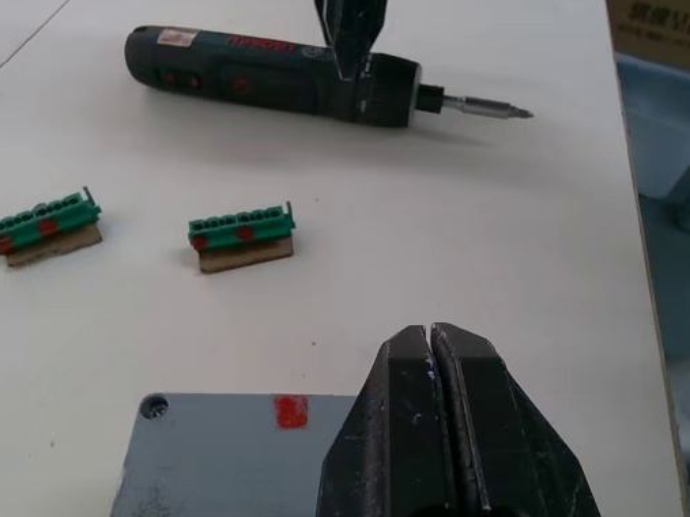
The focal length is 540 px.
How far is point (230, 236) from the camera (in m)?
0.247
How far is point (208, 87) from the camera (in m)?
0.309
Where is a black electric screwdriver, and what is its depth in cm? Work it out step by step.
Pixel: (242, 70)
Opposite edges: (125, 56), (518, 108)
Apparent size = √((518 − 125)² + (108 − 56)²) = 396 px
Real size ≈ 22.8 cm
Depth = focal length × real size / apparent size = 540 × 22.8 / 396 = 31.1 cm
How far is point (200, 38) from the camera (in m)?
0.301
